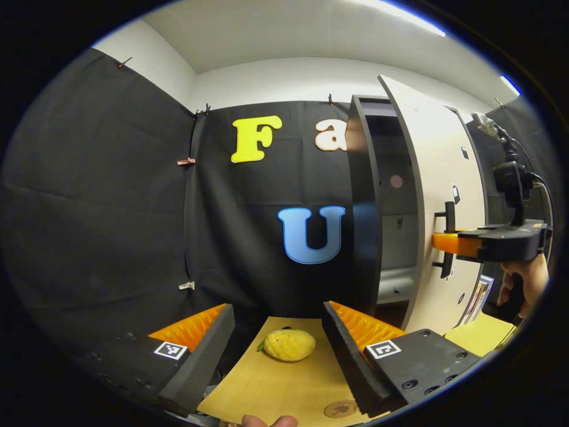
point (365,325) depth value: 9.6cm
nearer to lens (point (368,198) / point (235,251)): Point (368,198)
point (179,262) depth estimate: 81.9cm
range point (210,234) to point (303,202): 50.8cm
nearer to lens (point (303,202) / point (138,194)): Point (138,194)
depth at point (210,234): 92.4cm
